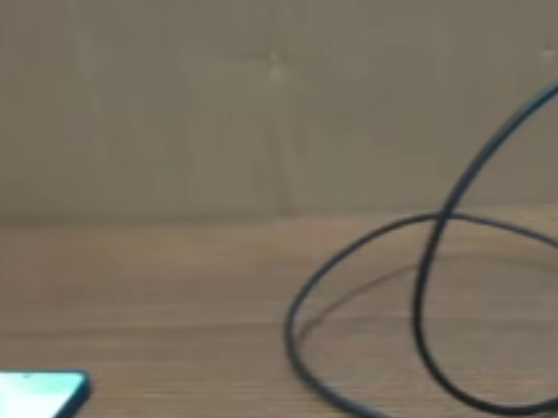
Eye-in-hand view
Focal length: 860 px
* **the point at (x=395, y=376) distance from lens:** 44 cm
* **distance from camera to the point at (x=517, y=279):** 51 cm
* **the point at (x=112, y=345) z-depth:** 52 cm
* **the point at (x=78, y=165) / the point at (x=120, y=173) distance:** 3 cm
